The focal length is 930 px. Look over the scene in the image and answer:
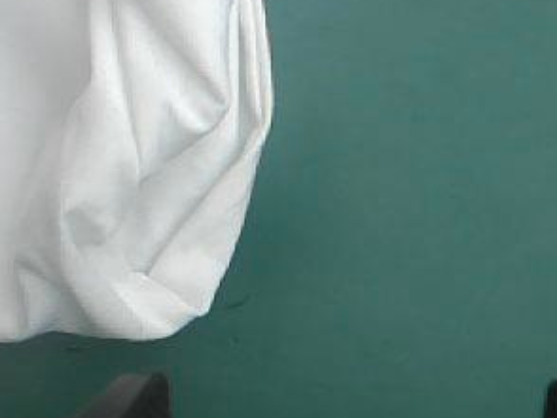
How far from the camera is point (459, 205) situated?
0.27 m

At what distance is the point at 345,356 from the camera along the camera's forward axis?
269 mm

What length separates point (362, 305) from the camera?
0.881 ft

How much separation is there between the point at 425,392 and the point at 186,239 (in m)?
0.08

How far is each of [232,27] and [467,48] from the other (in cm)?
7.0

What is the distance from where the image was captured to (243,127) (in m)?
0.25

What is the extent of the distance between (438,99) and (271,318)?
7.9cm

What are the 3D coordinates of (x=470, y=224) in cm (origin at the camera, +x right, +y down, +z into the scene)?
(5.6, 0.4, 27.1)

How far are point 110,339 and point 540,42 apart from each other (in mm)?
149

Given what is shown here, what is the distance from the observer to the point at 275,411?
0.27 m

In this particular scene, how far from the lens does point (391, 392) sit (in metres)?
0.27

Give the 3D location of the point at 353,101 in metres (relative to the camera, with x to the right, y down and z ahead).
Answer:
(0.021, -0.031, 0.263)

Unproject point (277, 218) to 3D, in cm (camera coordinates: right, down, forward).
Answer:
(0.0, 0.3, 26.3)

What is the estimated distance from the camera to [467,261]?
272 millimetres

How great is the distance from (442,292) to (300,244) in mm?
45

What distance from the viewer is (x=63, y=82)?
0.25 meters

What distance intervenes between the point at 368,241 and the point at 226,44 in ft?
0.24

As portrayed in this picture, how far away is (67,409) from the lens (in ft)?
0.85
